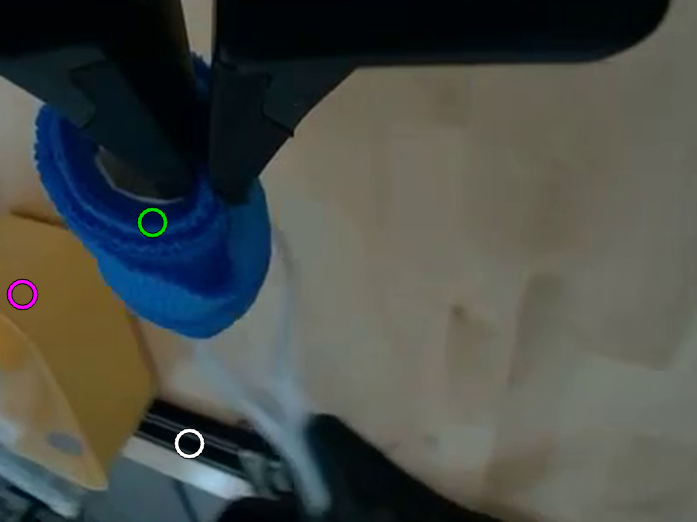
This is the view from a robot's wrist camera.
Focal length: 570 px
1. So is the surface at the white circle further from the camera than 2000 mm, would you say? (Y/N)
N
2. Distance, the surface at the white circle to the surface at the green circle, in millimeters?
605 mm
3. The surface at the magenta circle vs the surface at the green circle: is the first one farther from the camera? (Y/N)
Y
